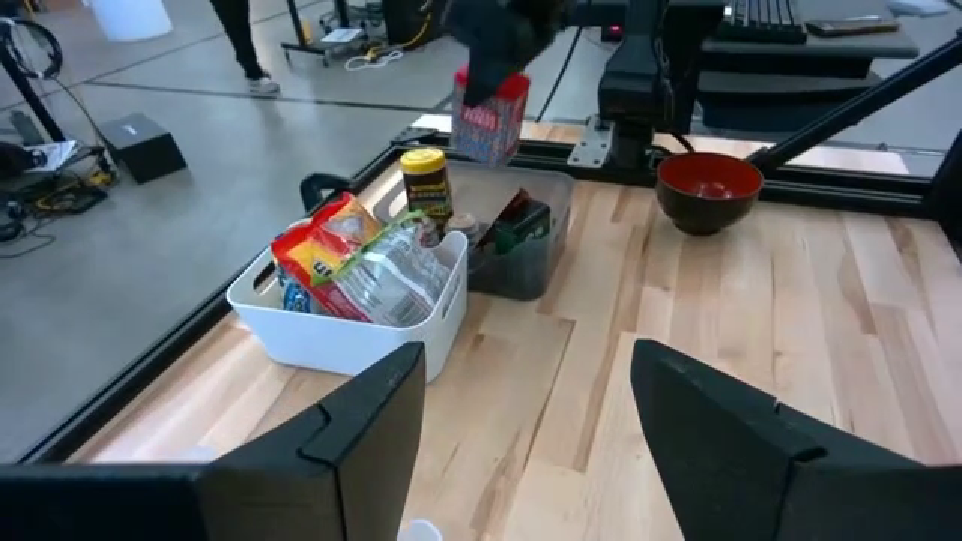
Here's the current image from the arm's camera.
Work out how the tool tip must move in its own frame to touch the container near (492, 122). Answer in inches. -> The TCP reaches the container near (492, 122) after a tool-frame translation of 0.2 inches left, 1.3 inches up and 15.2 inches forward.
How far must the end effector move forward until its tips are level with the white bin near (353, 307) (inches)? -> Estimated 10.0 inches.
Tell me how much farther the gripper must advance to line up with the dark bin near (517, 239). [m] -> It's 0.355 metres.
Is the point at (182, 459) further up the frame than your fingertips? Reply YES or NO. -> NO.
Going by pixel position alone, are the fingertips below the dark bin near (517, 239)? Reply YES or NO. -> YES.
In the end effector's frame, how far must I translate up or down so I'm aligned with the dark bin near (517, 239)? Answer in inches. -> In the tool frame, the vertical correction needed to align with the dark bin near (517, 239) is 2.8 inches down.
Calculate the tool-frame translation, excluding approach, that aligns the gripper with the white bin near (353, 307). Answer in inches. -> The sideways and vertical offset from the gripper's axis to the white bin near (353, 307) is 4.5 inches left and 3.9 inches down.
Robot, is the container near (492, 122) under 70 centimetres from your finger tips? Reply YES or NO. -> YES
